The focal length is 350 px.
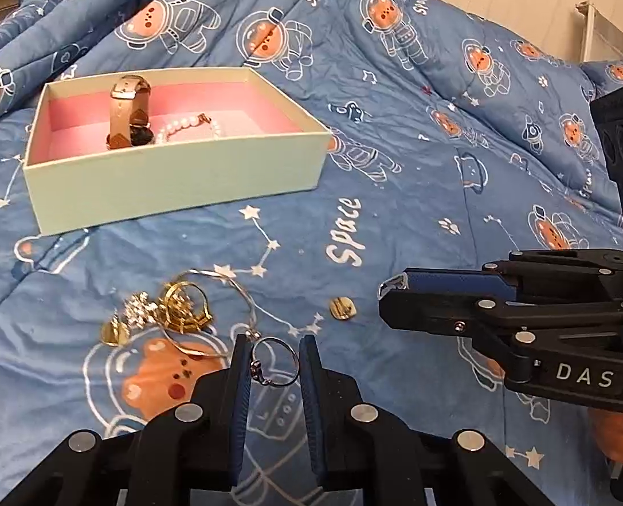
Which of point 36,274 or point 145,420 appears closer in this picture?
point 145,420

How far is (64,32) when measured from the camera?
237 mm

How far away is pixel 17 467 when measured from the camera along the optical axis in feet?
0.25

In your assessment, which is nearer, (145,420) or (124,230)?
(145,420)

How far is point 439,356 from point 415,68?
1.505 feet

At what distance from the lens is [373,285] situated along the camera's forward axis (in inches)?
8.27

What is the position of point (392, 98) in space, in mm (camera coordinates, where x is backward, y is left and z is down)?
(-451, -118, -213)

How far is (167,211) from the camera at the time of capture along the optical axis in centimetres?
20.4

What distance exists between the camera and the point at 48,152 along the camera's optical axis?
210 mm

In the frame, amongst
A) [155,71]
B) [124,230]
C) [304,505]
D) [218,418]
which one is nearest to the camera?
[218,418]

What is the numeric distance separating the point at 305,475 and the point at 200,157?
0.17 metres

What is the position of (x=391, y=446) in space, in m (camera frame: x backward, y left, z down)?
(-0.067, -0.018, 0.042)

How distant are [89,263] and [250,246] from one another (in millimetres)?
93

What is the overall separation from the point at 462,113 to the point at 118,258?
54.5cm

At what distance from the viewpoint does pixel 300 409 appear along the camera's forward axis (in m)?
0.14

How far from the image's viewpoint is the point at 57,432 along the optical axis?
0.314 feet

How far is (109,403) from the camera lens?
0.11 meters

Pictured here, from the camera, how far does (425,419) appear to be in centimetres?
15.2

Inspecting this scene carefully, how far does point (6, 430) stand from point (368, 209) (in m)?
0.26

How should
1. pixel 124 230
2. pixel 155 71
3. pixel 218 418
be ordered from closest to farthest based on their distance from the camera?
pixel 218 418 → pixel 124 230 → pixel 155 71

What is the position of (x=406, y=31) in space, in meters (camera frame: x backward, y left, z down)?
(-0.435, -0.149, -0.325)

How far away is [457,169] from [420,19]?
30.1 centimetres

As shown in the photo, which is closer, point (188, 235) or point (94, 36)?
point (188, 235)
